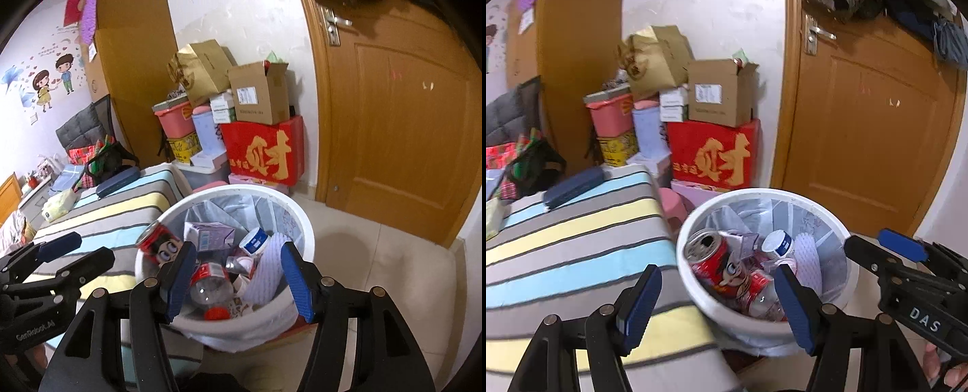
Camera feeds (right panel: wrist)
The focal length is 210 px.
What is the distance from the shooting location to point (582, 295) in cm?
17.7

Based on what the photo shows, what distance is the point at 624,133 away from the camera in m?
0.945

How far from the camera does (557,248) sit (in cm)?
22.8

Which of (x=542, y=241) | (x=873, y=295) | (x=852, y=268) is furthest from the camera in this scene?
(x=873, y=295)

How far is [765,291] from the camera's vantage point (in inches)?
9.17

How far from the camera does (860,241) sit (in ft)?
0.427

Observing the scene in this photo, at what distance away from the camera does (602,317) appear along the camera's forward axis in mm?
61

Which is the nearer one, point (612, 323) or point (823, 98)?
point (612, 323)

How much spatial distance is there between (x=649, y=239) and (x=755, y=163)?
2.564ft

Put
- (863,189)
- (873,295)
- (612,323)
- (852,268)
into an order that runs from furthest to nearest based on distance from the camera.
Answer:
1. (863,189)
2. (873,295)
3. (852,268)
4. (612,323)

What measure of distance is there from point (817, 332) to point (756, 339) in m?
0.154

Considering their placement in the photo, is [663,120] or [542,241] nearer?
[542,241]

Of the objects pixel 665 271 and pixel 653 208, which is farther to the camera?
pixel 653 208

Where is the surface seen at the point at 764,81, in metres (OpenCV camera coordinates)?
(0.165, -0.498, 0.799)

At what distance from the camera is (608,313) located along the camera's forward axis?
0.064 metres

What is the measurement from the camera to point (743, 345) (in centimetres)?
19.9

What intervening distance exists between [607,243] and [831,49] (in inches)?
36.09

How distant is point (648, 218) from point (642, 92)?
772mm

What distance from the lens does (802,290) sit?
0.086m

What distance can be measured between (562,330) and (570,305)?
17.3 cm

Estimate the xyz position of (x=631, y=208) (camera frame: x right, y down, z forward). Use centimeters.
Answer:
(-15.2, 1.8, 31.0)

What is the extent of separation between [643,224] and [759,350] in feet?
0.760

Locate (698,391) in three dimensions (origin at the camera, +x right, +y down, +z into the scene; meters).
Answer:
(-0.022, 0.159, 0.114)
